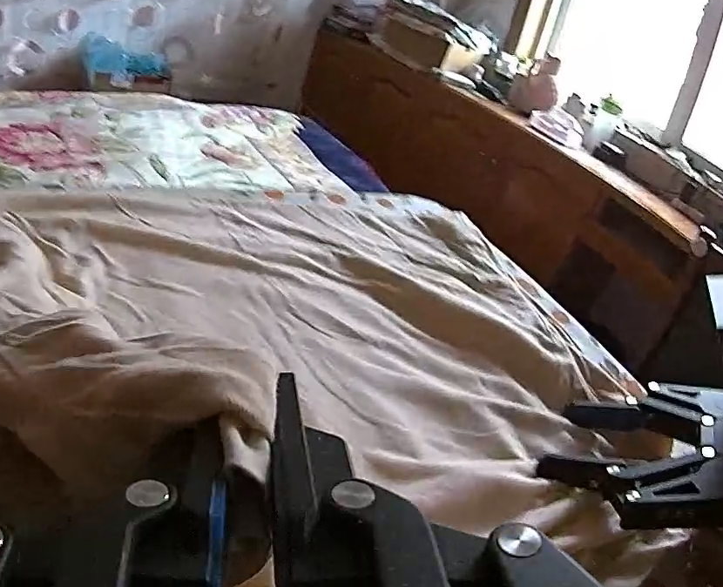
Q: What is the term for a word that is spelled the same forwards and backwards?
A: Such a word is called a palindrome.
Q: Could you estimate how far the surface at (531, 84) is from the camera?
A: 1.61 m
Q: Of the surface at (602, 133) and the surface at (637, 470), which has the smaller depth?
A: the surface at (637, 470)
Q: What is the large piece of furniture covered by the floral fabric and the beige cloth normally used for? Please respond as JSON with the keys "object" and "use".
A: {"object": "bed", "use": "sleeping or resting"}
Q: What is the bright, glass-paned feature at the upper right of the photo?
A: It is a window.
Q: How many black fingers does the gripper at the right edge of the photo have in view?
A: The gripper at the right edge has two black fingers in view.
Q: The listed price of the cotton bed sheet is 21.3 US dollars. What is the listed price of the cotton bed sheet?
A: The listed price of the cotton bed sheet is 21.3 US dollars.
